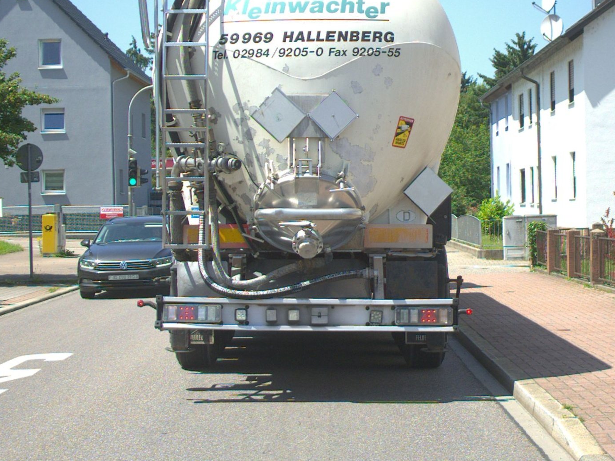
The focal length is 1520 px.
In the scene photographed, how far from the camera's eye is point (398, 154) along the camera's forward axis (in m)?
11.8

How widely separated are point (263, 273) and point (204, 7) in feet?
7.03

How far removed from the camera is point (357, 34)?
454 inches

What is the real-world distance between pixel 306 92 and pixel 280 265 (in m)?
3.19

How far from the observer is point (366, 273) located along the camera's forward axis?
40.0ft

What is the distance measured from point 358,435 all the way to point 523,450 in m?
1.29

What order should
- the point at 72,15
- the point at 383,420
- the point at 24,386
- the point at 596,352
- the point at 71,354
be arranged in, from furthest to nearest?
the point at 72,15, the point at 71,354, the point at 596,352, the point at 24,386, the point at 383,420

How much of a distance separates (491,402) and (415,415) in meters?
1.03

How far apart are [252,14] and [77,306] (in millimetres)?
14786

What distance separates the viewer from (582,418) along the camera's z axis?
10172 millimetres

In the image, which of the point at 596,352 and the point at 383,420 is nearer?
the point at 383,420

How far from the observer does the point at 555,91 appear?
50.2m

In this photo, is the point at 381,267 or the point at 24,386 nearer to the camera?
the point at 381,267

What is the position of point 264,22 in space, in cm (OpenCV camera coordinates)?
(-33, -157, 1156)

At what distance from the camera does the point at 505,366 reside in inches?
545

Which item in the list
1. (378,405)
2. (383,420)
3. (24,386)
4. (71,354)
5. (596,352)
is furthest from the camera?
(71,354)

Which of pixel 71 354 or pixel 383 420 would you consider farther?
pixel 71 354

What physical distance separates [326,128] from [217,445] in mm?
2826

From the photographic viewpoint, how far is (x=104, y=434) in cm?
1015

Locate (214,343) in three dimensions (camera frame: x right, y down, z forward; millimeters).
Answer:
(-838, 1004, 13706)

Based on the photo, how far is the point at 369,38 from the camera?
11.5m

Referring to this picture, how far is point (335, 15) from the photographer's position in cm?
1159

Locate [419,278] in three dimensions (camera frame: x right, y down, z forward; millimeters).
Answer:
(869, 367, 11782)
